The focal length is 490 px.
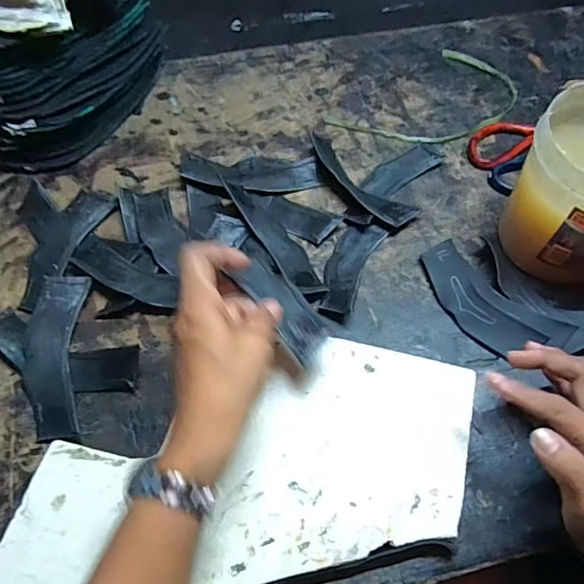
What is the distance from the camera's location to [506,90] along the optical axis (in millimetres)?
600

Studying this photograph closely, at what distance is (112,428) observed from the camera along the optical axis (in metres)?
0.39

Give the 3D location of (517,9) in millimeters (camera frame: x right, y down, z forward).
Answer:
(313, -383, 703)

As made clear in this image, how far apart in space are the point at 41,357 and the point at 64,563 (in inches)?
6.62

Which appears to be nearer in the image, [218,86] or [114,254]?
[114,254]

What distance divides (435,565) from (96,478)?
248mm

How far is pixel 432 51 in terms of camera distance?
2.114 feet

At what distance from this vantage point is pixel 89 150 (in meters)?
0.56

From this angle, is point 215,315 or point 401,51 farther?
point 401,51

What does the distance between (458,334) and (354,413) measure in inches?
5.06

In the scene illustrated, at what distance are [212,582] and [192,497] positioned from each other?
0.09 m

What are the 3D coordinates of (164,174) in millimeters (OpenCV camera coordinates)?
(-129, -119, 543)

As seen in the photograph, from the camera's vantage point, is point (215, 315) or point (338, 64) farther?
point (338, 64)

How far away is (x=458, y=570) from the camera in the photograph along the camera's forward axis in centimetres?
32.5

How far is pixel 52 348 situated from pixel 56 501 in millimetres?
131

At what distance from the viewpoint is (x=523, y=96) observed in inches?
23.28

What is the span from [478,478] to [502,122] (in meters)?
0.40

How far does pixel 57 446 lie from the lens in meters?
0.36

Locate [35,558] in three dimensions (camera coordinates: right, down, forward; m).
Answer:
(-0.168, 0.178, 0.324)

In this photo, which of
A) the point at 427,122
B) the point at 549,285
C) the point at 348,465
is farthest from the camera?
the point at 427,122

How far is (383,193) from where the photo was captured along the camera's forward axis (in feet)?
1.70

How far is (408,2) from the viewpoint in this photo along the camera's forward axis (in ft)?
2.21

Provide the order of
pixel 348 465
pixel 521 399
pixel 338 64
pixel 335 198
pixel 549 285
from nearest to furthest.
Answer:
pixel 521 399 < pixel 348 465 < pixel 549 285 < pixel 335 198 < pixel 338 64
